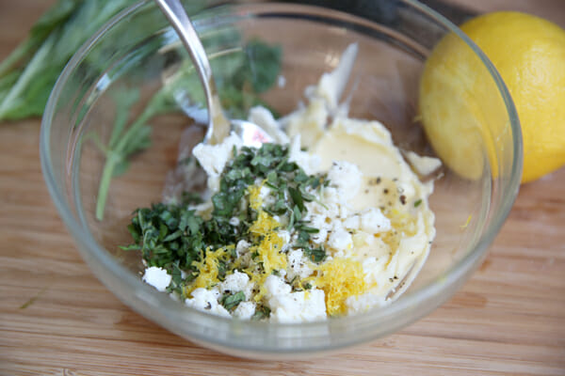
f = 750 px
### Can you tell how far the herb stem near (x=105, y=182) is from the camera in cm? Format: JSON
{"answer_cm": 27.1}

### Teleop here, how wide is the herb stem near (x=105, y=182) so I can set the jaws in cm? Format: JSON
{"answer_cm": 0.4}

